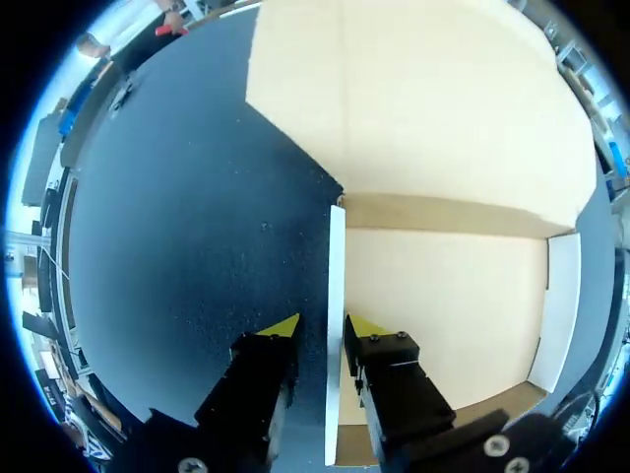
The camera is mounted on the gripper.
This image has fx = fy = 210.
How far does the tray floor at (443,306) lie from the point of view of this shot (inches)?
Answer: 4.4
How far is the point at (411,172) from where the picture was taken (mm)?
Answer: 120
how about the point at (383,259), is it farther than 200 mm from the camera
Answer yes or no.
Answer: no
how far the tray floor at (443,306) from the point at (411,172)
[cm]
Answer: 8.8
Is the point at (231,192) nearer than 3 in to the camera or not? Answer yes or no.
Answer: no
